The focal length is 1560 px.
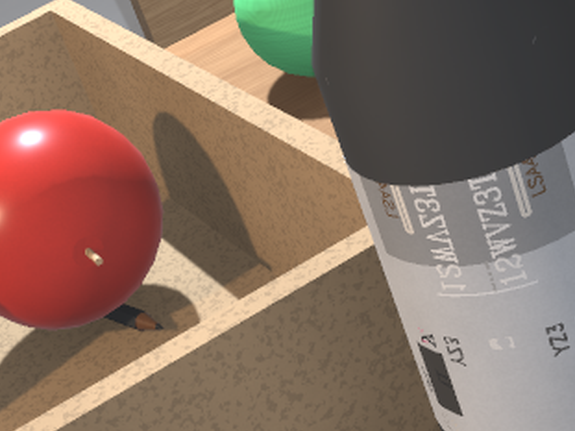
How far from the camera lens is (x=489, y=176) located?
1.071 feet

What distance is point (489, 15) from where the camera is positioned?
1.032 feet

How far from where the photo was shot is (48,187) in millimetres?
505

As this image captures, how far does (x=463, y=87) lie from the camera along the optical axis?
317 millimetres
